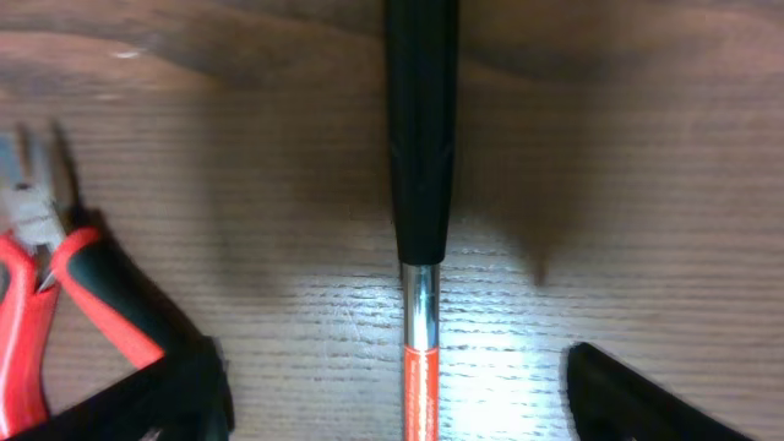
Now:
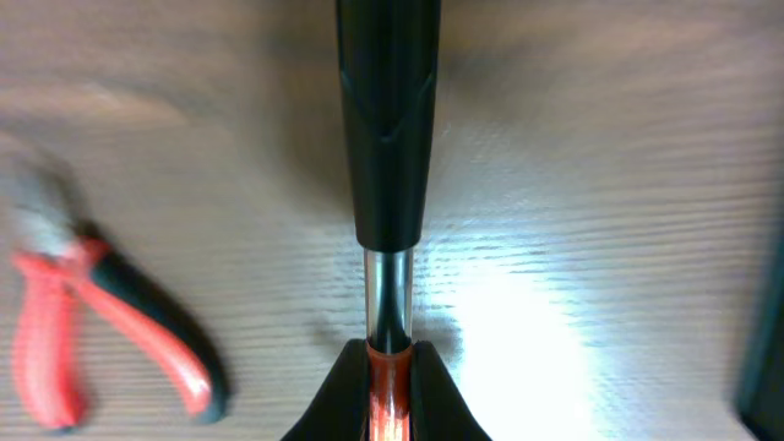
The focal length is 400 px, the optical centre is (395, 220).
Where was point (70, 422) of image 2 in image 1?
out of view
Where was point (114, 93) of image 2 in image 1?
[142, 54]
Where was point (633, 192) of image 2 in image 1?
[738, 238]
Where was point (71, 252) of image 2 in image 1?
[58, 241]
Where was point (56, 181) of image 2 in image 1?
[52, 153]
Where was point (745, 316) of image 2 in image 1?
out of view
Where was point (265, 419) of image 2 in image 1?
out of view
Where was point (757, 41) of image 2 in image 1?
out of view
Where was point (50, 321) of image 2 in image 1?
[17, 323]
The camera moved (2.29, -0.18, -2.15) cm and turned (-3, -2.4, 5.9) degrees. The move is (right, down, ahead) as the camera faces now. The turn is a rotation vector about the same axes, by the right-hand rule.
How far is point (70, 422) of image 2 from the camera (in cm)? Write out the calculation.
Match in image 1: out of view, so can't triangulate
Depth ≈ 15.9 cm
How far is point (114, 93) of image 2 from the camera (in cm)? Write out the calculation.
Match in image 1: (142, 54)
Lens distortion: small
With the camera's turn undone = (142, 54) rotated by (3, 2.4, -5.9) degrees = (143, 60)
Disparity in y = 60 − 93 = -33 px
Pixels from centre = 60 − 220 = -160 px
Depth = (focal length × move down − pixels from centre × move ahead) ÷ disparity = (400 × (-0.18) − (-160) × (-2.15)) ÷ (-33) = (-72 − 344) ÷ (-33) = -416 ÷ (-33) = 12.6 cm
